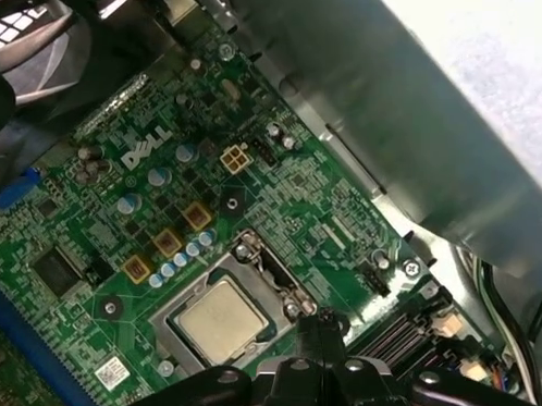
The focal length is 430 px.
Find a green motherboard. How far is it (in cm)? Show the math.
Position in the image: (193, 221)
Edge pixels: (72, 373), (322, 142)
Apparent size = √((322 − 72)² + (373 − 142)²) = 340 px
Actual size ≈ 16.1 cm
Distance = focal length × actual size ÷ apparent size = 430 × 16.1 ÷ 340 = 20.4 cm
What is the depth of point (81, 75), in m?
0.140
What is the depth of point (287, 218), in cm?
20.2
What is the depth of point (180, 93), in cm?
20.2
